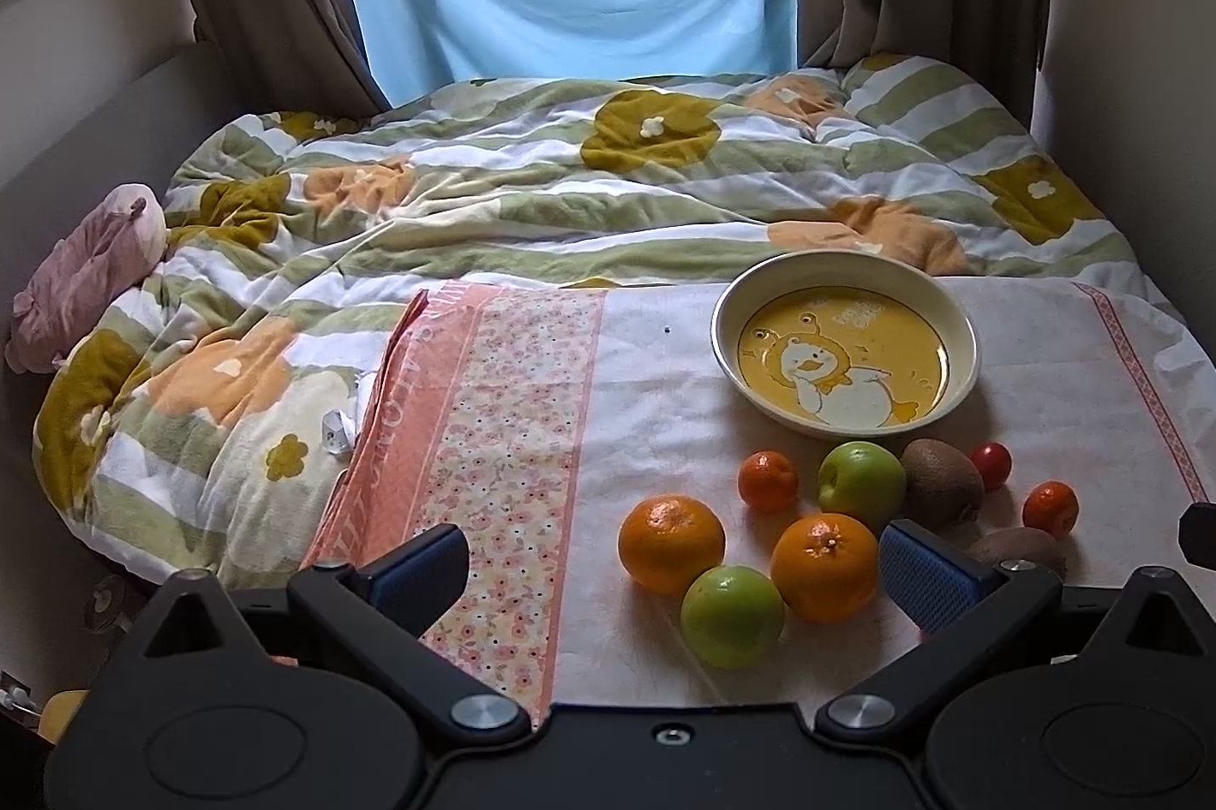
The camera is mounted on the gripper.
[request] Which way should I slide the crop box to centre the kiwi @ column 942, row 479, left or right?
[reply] right
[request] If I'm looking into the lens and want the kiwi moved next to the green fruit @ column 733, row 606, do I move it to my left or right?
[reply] right
